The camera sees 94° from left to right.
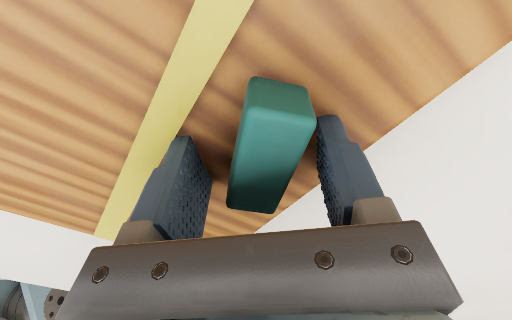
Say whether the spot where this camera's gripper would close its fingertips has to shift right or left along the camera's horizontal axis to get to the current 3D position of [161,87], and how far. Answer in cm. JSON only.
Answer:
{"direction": "left", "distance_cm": 4.1}

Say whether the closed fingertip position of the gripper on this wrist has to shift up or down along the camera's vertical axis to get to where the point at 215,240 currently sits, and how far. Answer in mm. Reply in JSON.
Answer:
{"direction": "down", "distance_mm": 26}

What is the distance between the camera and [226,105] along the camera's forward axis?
11.1cm

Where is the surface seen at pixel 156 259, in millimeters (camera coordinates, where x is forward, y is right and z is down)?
(67, -28, 28)

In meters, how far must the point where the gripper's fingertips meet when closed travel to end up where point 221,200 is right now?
0.049

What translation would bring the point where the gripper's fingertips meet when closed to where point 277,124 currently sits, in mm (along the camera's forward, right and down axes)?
(-47, 6, -9)

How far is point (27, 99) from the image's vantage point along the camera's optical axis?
0.362ft

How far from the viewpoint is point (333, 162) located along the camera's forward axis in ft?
0.298

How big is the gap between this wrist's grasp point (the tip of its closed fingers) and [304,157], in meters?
0.026

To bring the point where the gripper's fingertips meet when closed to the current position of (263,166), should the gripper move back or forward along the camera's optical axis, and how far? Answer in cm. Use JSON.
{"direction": "back", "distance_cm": 3.3}

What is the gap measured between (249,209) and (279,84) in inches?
2.38

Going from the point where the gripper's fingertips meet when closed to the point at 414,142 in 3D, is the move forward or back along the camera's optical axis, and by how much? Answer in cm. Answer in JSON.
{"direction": "forward", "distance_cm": 2.1}

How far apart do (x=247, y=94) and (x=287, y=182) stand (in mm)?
41

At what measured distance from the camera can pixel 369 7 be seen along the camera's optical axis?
3.30 inches

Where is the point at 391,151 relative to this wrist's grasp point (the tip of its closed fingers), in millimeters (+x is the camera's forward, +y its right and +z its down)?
(27, 88, -2)

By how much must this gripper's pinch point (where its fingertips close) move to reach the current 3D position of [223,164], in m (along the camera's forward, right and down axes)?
(0.006, -0.020, 0.006)

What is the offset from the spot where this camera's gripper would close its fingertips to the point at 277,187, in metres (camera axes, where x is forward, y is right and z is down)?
(-0.024, 0.008, 0.016)

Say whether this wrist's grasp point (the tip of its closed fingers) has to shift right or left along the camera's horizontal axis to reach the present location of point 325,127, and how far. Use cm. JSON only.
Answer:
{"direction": "right", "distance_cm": 3.0}

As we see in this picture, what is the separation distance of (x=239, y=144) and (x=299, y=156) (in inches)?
0.94

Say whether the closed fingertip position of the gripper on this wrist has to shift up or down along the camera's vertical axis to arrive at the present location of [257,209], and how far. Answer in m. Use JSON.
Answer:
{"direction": "down", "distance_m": 0.028}
